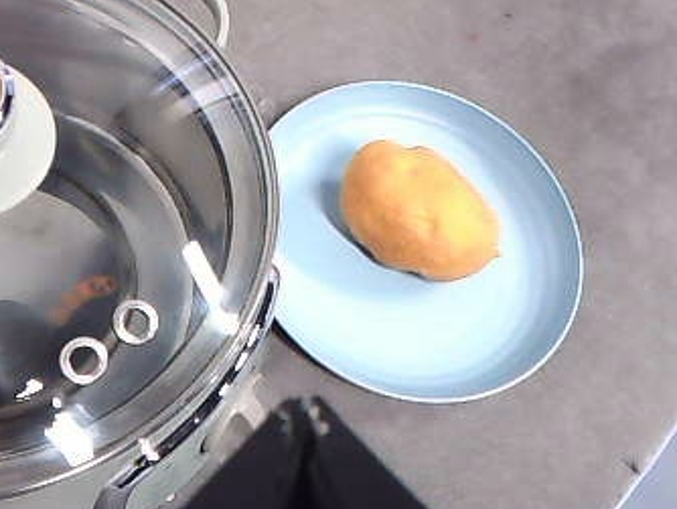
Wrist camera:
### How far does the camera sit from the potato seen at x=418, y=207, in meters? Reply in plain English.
The estimated depth of the potato seen at x=418, y=207 from the camera is 0.494 meters.

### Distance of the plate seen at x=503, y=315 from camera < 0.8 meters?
yes

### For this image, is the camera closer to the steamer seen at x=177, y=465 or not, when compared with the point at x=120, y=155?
yes

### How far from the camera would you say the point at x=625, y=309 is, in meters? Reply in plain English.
From where the picture was taken, the point at x=625, y=309 is about 0.557 meters away.

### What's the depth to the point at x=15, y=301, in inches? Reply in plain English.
Looking through the camera, the point at x=15, y=301 is about 16.4 inches away.

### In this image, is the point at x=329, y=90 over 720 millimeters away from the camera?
no

